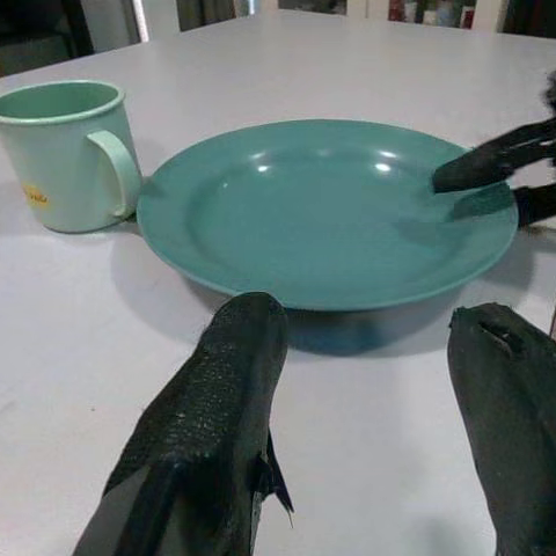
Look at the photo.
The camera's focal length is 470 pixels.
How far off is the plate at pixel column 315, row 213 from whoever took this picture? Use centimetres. About 32.1 cm from the camera.
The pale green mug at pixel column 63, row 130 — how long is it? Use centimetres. Approximately 10.5 cm.
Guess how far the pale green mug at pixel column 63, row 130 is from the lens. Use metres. About 0.272 m.
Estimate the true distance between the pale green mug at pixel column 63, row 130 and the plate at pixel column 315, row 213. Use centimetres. About 15.9 cm.
